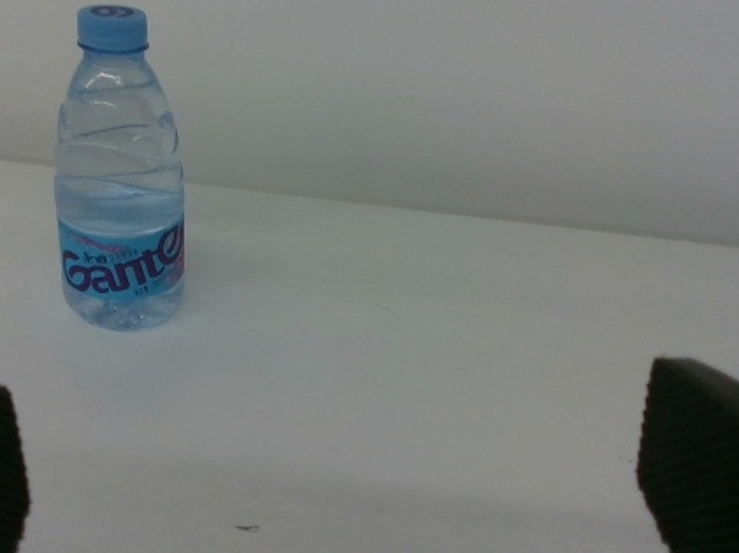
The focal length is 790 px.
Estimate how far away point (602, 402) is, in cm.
42.5
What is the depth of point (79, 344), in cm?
42.3
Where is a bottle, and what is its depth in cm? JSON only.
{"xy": [118, 178], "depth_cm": 38.5}
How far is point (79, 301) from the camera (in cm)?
41.5
